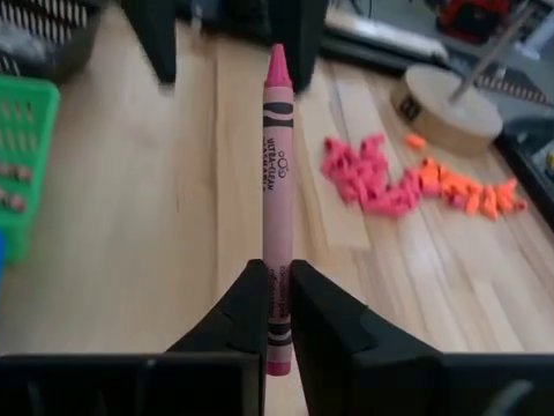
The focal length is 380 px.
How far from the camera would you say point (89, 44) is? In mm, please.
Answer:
Estimated at 323 mm.
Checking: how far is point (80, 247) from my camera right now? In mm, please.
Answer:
Somewhere near 233 mm.
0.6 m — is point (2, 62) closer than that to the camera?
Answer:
yes
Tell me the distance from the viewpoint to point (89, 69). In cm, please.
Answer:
It's 34.5 cm away.
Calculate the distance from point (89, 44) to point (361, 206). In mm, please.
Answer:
Just about 289 mm.
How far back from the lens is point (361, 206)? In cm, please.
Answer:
It's about 35.6 cm away.
